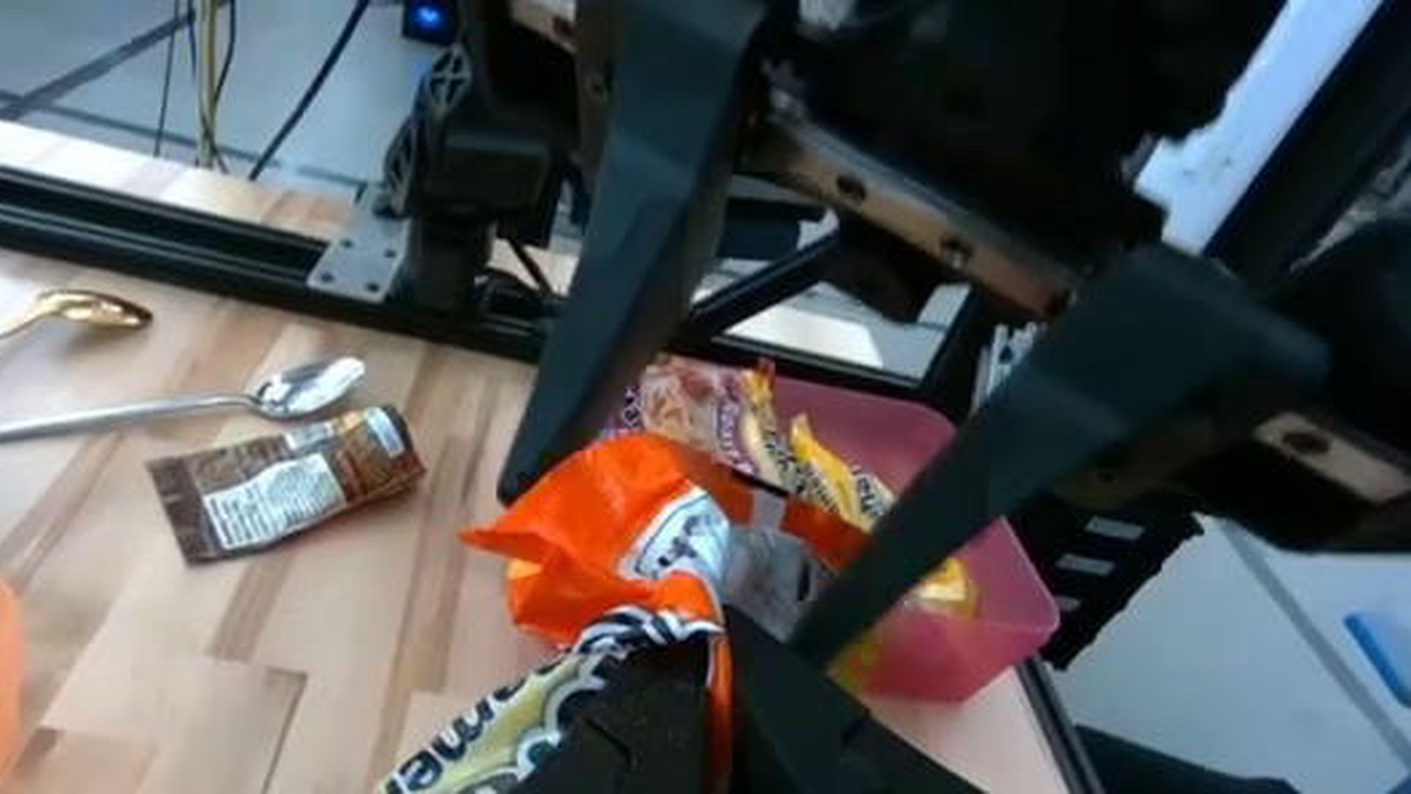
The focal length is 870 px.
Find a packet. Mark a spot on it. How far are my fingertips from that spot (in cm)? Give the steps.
Where the fingertips would meet: at (692, 642), depth ~ 11.0 cm
Packet: at (256, 492), depth ~ 43.4 cm
Ahead = object depth - fingertip depth = 43.4 - 11.0 = 32.4 cm
Right of the fingertips ~ -18.8 cm
Down from the fingertips ~ -1.8 cm
Distance = sqrt(ahead**2 + right**2 + down**2) = sqrt(32.4**2 + (-18.8)**2 + (-1.8)**2) = 37.5 cm
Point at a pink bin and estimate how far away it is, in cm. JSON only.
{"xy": [945, 653], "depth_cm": 40.9}
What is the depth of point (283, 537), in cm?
42.3
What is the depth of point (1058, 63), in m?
0.13
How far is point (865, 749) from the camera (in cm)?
6.9
